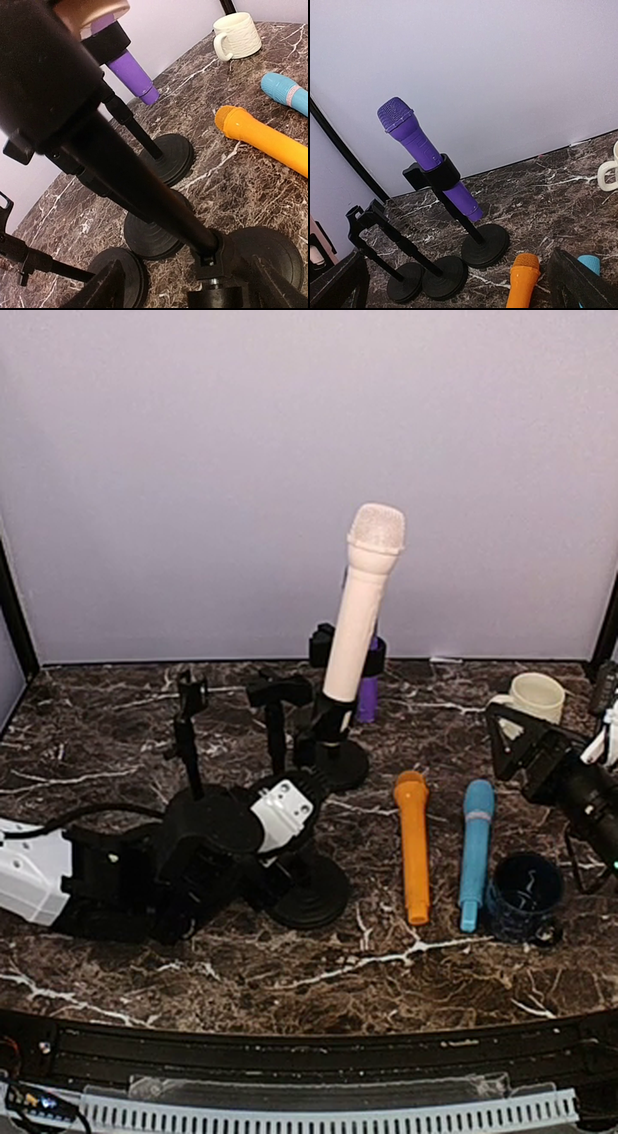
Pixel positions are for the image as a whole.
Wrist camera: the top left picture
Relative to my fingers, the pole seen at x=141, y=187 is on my left.
